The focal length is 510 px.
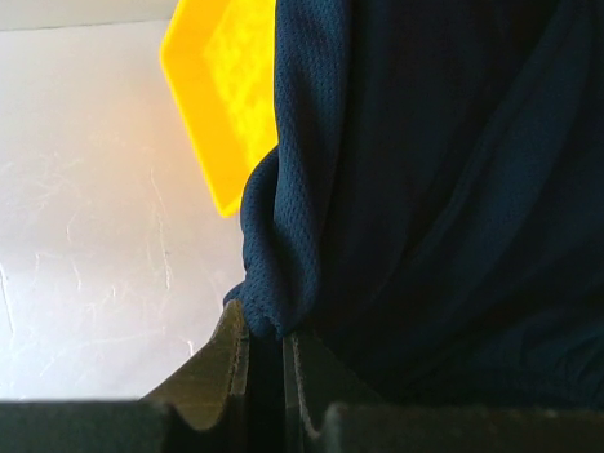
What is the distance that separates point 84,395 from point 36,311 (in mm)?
113

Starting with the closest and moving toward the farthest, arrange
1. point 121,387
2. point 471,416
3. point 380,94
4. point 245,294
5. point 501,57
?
1. point 471,416
2. point 245,294
3. point 380,94
4. point 501,57
5. point 121,387

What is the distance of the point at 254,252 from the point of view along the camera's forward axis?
0.397 ft

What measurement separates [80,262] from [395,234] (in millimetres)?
537

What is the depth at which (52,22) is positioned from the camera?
0.652 m

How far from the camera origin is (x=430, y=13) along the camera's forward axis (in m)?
0.164

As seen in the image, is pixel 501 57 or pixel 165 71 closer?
pixel 501 57

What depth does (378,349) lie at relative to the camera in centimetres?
18.2

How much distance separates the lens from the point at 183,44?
2.193 ft

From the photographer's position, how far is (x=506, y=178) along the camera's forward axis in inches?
7.49

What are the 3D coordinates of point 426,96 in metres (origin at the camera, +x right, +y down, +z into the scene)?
(0.041, -0.042, 0.170)

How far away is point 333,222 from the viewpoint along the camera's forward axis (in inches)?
5.71

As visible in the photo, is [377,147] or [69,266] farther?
[69,266]

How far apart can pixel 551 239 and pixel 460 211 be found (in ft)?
0.172

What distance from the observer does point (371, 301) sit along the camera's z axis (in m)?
0.164

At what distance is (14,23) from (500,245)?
66.9 centimetres

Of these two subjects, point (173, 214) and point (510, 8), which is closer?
point (510, 8)

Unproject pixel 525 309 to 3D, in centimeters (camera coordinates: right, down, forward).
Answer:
(9.4, 3.5, 21.5)

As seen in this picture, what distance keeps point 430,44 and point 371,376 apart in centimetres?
11.5

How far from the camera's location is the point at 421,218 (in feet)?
0.582

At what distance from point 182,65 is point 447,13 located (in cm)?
57.9

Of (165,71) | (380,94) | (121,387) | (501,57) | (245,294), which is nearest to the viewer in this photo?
(245,294)

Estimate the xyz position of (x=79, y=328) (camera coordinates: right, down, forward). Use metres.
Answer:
(-0.267, 0.122, 0.588)
